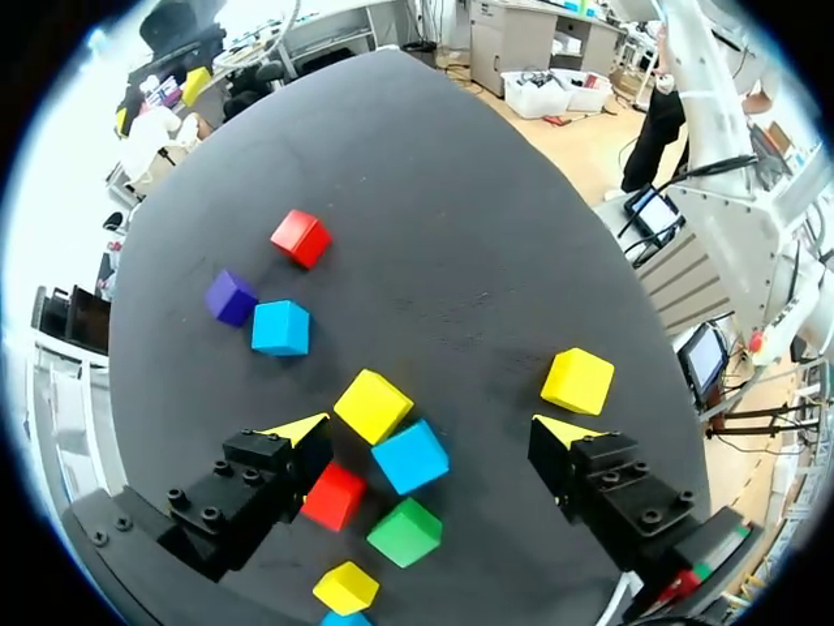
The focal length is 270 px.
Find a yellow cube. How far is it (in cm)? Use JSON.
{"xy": [374, 406], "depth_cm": 14.0}
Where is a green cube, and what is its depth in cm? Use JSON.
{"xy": [405, 532], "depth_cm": 11.9}
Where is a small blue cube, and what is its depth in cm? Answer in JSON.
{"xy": [411, 457], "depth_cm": 13.1}
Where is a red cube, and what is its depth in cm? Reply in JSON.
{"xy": [335, 496], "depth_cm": 12.8}
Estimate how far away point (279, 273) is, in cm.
20.4
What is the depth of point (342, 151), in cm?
23.8
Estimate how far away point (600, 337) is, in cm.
16.7
